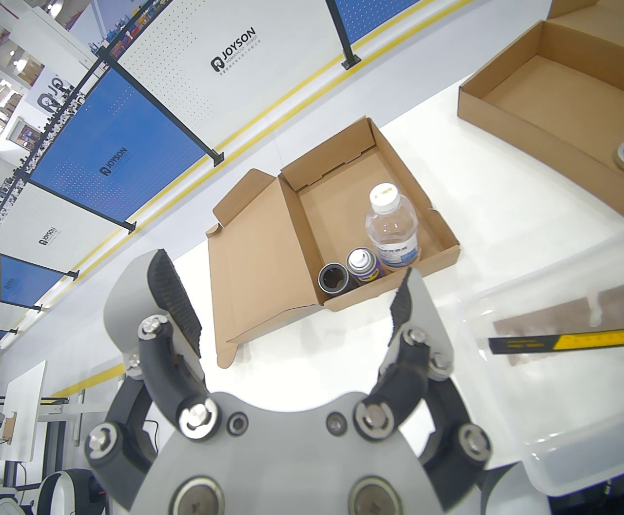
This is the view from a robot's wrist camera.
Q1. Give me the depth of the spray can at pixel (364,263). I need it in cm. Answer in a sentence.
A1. I'd say 32 centimetres.

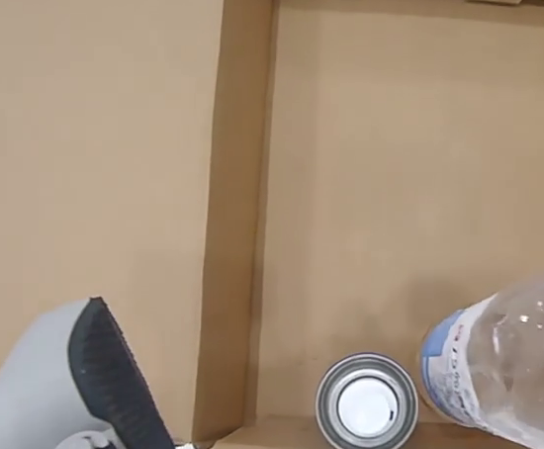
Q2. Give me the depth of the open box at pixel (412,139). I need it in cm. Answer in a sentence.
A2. I'd say 31 centimetres.

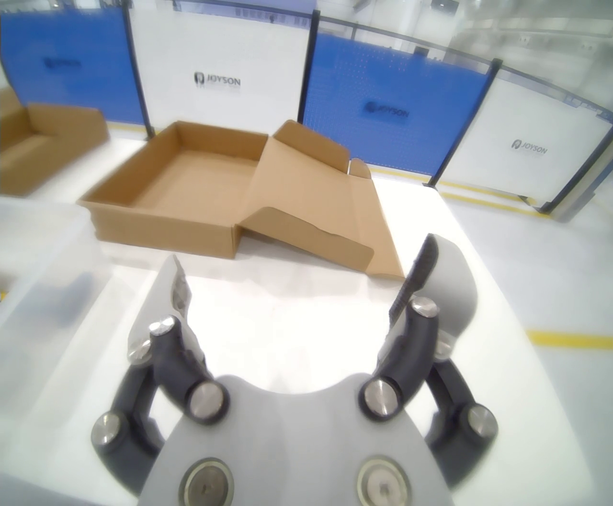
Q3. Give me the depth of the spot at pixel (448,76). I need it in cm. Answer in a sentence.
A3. I'd say 182 centimetres.

